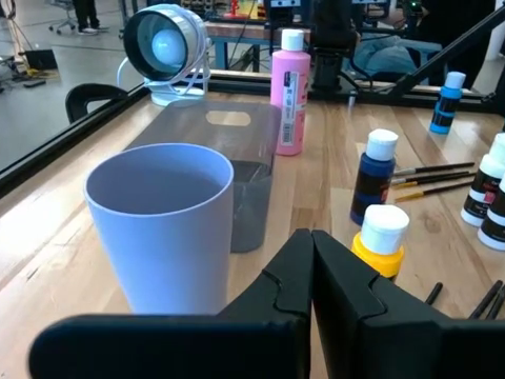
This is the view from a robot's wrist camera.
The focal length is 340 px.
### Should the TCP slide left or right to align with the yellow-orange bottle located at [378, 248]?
right

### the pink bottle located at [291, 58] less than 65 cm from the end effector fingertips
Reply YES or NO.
YES

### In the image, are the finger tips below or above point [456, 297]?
above

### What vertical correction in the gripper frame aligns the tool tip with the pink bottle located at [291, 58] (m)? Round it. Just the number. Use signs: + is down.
-0.07

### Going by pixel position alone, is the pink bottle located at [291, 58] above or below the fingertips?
above

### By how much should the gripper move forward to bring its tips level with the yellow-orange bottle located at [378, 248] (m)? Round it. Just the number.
0.09

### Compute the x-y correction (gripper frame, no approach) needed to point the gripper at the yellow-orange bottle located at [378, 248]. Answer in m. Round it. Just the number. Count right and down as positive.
[0.05, 0.05]

